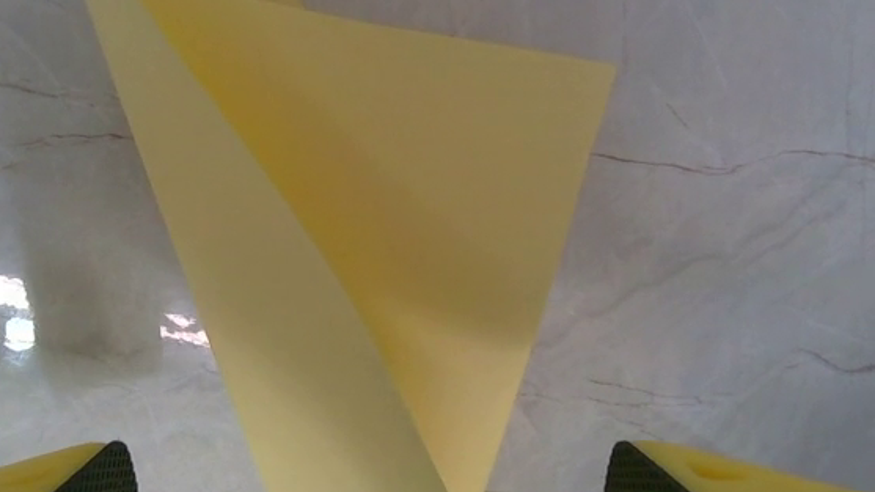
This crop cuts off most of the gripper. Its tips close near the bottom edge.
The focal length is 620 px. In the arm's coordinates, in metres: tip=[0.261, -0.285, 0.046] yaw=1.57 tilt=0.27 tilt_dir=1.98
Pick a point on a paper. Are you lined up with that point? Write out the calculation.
Paper: pixel (366, 184)
Going straight down, the gripper lands at: (352, 431)
Error right in the picture ≈ 0.006 m
Error up in the picture ≈ 0.039 m
Picture right, in the arm's axes = (cos(yaw), sin(yaw)) = (cos(1.57), sin(1.57)) = (0.001, 1.000)
Picture up, in the arm's axes = (-sin(yaw), cos(yaw)) = (-1.000, 0.001)
Move = error right · picture right + error up · picture up = 0.006 · (0.001, 1.000) + 0.039 · (-1.000, 0.001) = (-0.039, 0.006) m
New position = tip + move = (0.261, -0.285) + (-0.039, 0.006) = (0.222, -0.279) m
Distance to move = √((-0.039)² + 0.006²) = 0.039 m
Lined up (within 0.02 m)? 0.039 ≥ 0.02, so no
